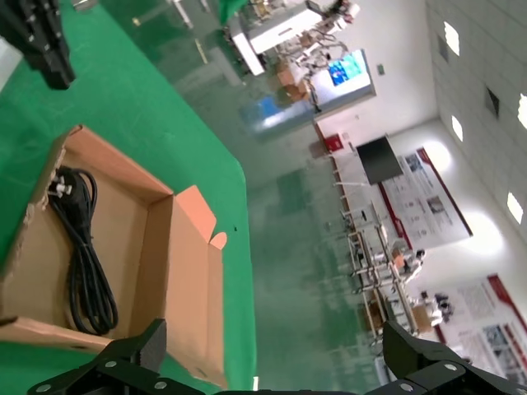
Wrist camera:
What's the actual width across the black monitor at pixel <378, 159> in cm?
60.0 centimetres

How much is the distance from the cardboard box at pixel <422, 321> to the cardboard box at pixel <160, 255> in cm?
481.7 centimetres

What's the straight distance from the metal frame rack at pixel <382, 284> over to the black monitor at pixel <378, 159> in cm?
253.0 centimetres

